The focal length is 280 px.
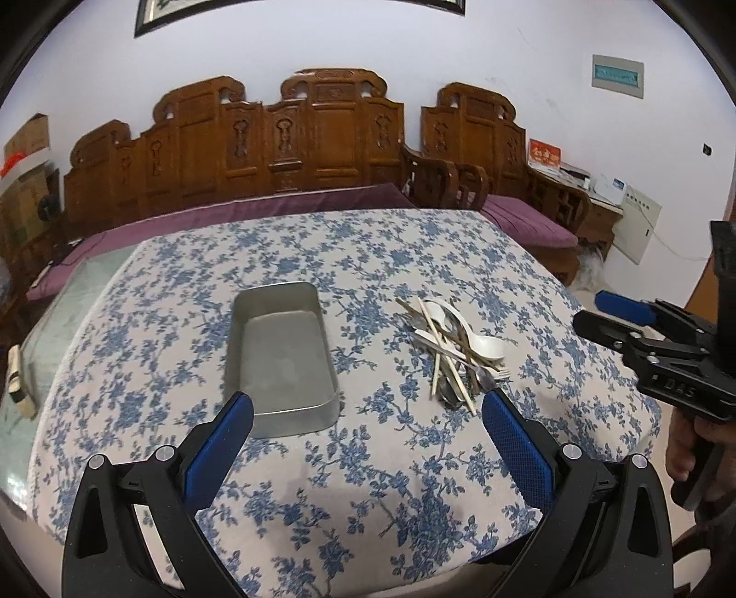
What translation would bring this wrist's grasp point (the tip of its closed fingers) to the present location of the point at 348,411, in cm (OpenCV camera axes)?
(-2.1, 7.8, 18.1)

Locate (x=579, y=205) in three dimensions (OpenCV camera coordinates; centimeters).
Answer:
(107.0, -54.1, 105.6)

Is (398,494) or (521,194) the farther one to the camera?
(521,194)

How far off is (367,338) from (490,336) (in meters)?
0.19

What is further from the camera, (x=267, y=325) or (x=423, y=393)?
(x=267, y=325)

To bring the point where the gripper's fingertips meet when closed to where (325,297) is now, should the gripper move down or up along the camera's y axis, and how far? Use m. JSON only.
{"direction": "up", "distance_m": 0.060}

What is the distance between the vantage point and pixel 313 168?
123.3cm

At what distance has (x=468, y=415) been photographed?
310 mm

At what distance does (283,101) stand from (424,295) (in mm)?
1249

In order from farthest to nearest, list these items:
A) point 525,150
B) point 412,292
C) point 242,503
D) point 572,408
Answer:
1. point 525,150
2. point 412,292
3. point 572,408
4. point 242,503

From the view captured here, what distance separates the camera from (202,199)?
1.17 m

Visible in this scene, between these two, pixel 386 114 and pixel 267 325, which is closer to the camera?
pixel 267 325

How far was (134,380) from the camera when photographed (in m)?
0.30

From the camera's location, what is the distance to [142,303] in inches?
17.09

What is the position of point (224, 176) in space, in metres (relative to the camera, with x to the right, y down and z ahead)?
(-0.702, -0.669, 1.147)

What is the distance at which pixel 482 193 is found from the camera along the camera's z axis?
2.911 feet

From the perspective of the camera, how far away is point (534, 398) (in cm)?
32.4

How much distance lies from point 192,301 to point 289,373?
258mm

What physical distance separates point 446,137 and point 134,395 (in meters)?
1.64

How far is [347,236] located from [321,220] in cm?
12.0

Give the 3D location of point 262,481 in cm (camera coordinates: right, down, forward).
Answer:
(-10.7, 17.3, 23.8)

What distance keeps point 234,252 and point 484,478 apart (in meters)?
0.62

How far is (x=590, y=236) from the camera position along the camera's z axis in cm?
126.4

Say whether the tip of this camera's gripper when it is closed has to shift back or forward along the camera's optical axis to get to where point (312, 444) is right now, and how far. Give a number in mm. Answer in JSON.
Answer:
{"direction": "forward", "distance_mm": 147}

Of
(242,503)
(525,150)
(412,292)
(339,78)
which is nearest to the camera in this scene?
(242,503)

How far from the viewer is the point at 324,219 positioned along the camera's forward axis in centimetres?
71.8

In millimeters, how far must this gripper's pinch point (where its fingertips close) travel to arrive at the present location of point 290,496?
193
